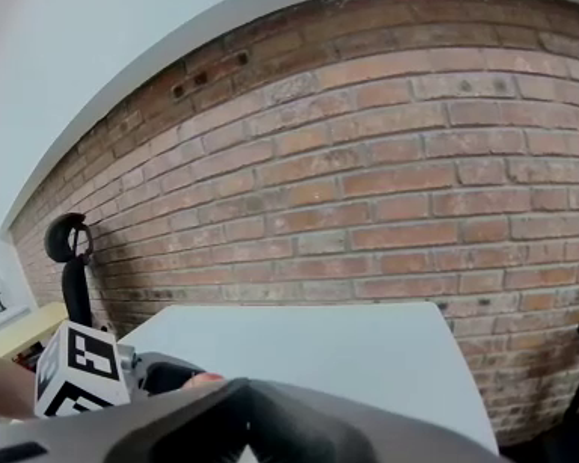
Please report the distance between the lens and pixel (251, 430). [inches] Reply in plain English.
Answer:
In this image, the depth of pixel (251, 430) is roughly 3in.
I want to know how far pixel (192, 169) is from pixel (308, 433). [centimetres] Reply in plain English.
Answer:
The direct distance between pixel (192, 169) and pixel (308, 433) works out to 61cm.
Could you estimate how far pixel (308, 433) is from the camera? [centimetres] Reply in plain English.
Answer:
Looking through the camera, pixel (308, 433) is about 6cm away.
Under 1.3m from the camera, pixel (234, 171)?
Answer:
yes
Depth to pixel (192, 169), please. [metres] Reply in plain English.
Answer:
The camera sees pixel (192, 169) at a depth of 0.56m.
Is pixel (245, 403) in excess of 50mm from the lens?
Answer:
yes
